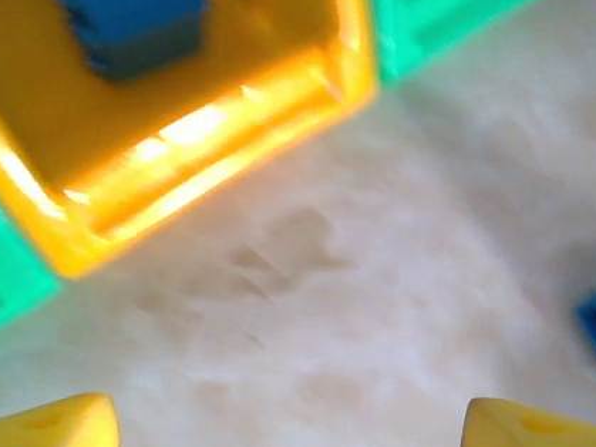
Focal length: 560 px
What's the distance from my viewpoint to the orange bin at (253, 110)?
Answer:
It's 173 mm away.
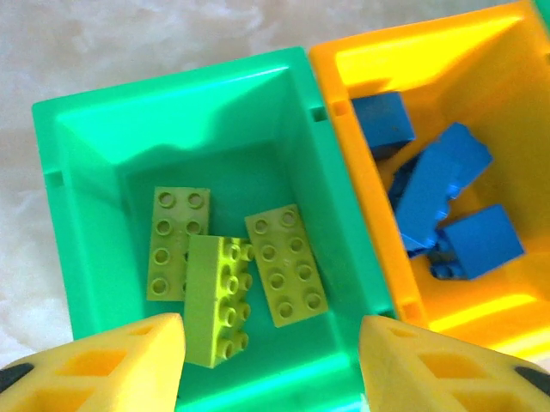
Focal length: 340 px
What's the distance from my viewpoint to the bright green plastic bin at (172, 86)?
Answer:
It's 143 mm away.
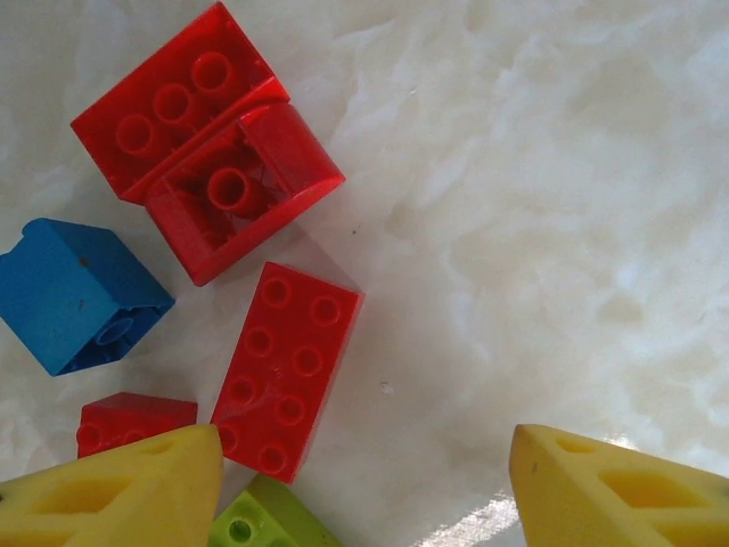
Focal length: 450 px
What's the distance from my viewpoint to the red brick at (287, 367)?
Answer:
It's 138 mm away.
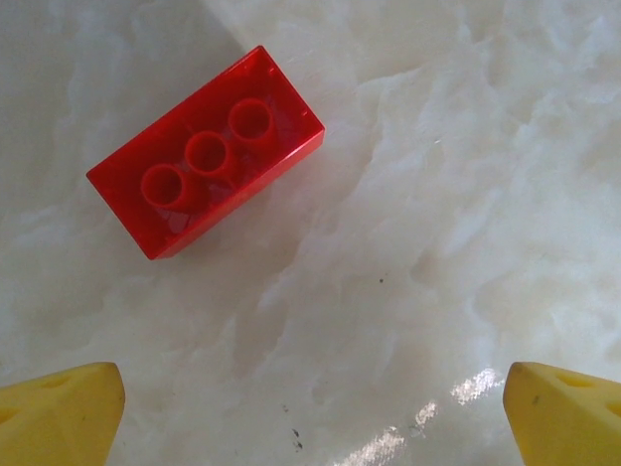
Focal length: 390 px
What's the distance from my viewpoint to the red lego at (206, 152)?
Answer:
It's 117 mm away.
